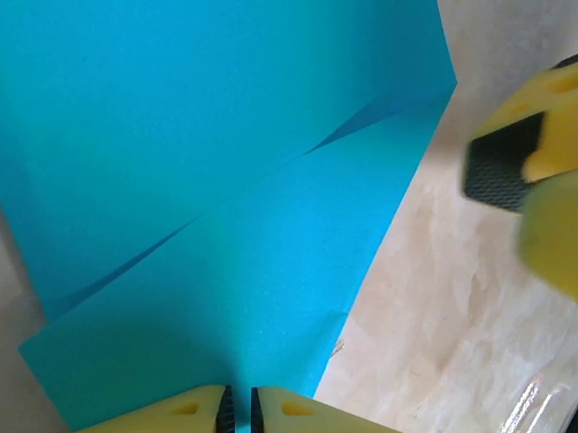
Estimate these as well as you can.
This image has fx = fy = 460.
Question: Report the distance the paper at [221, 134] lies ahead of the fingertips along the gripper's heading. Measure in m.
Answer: 0.010

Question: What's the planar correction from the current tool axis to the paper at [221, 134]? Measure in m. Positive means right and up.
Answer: -0.004, 0.054

